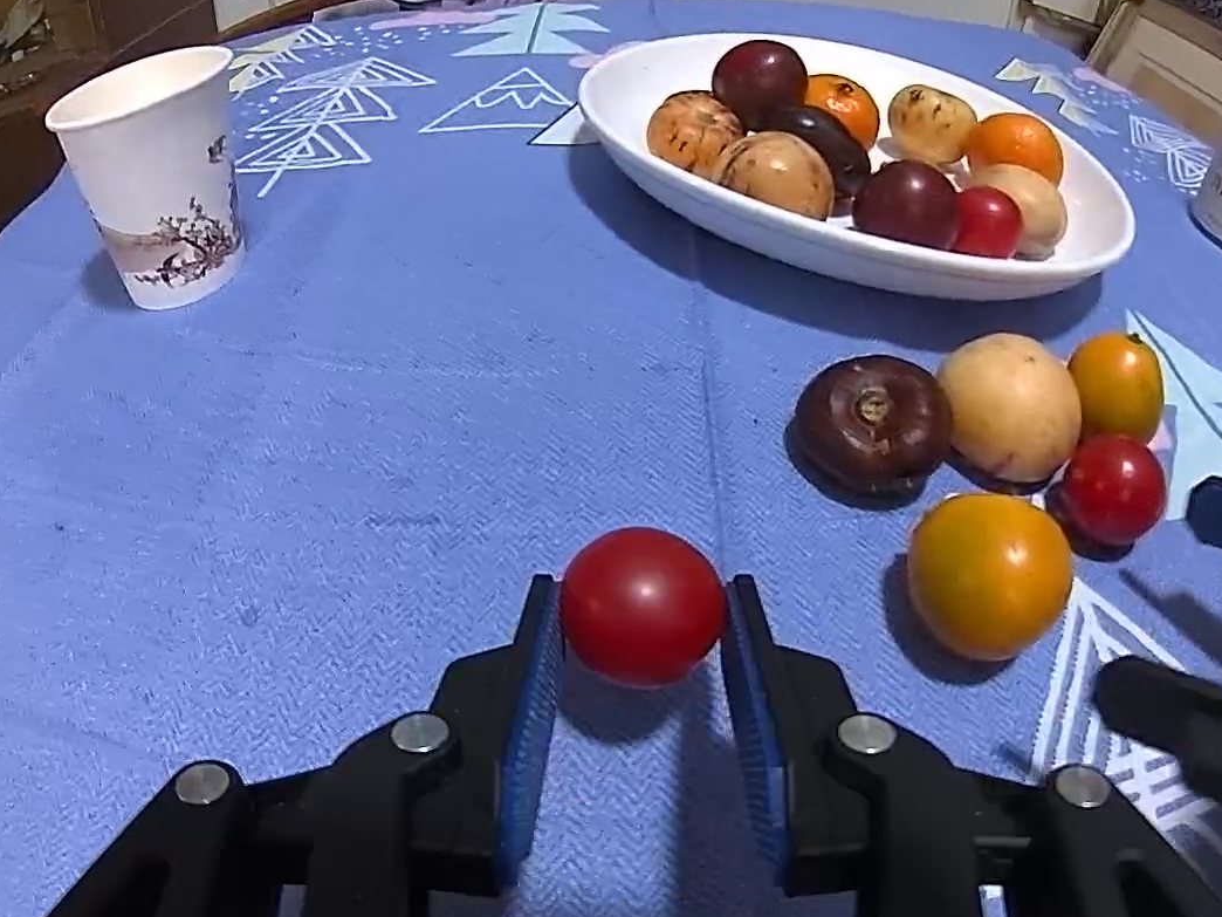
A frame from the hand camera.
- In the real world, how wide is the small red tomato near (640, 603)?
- I'd estimate 0.026 m.
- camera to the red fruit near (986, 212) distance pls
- It's about 0.237 m away.
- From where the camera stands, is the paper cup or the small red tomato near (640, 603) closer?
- The small red tomato.
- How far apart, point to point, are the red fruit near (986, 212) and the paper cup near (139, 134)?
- Best guess: 0.294 m.
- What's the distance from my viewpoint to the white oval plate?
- The depth is 0.328 m.
